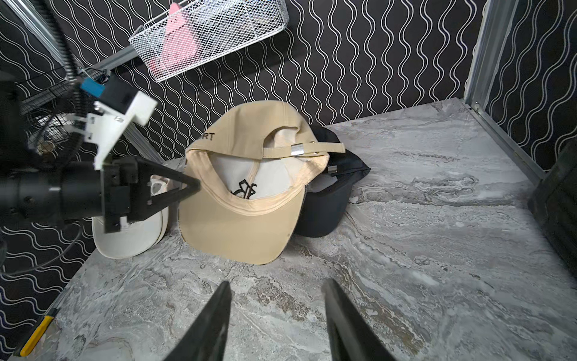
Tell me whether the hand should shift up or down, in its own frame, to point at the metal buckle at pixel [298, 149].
Move down.
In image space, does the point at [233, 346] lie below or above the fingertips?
In the photo, the point at [233, 346] is below the fingertips.
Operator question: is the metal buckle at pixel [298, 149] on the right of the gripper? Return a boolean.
true
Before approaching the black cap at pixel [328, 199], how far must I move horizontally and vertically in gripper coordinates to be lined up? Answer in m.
Shift 0.095 metres right and 0.133 metres down.
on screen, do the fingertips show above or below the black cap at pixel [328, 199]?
The fingertips appear below the black cap at pixel [328, 199] in the frame.
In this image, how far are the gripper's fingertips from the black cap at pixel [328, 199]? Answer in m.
About 0.328 metres straight-line.
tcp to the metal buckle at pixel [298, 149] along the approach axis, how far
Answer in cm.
28.8 centimetres or so.
